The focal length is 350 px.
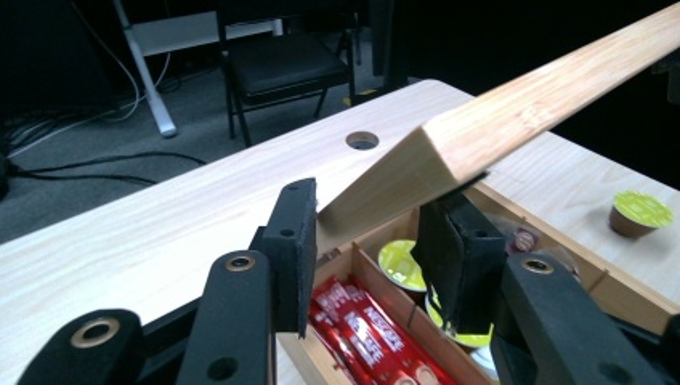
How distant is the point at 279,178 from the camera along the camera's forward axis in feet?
1.506

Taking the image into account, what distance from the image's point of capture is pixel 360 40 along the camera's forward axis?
8.072ft

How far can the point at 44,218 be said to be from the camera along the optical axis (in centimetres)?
124.4

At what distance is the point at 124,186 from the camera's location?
54.01 inches

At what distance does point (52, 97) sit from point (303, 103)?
3.734 ft

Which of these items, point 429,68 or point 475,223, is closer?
point 475,223

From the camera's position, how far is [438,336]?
0.763 feet

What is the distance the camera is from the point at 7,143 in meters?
1.561

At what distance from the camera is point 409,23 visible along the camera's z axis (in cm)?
135.4

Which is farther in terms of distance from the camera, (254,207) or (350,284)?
(254,207)

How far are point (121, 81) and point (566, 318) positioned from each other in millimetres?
2167

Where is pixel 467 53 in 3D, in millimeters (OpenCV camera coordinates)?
(423, -461, 1150)

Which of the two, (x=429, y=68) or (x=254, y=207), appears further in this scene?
(x=429, y=68)

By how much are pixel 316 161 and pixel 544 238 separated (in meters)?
0.294

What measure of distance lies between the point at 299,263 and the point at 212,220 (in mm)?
357

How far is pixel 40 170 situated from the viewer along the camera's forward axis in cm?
144.0

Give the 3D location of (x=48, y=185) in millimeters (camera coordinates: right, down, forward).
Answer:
(-1160, -30, 1376)
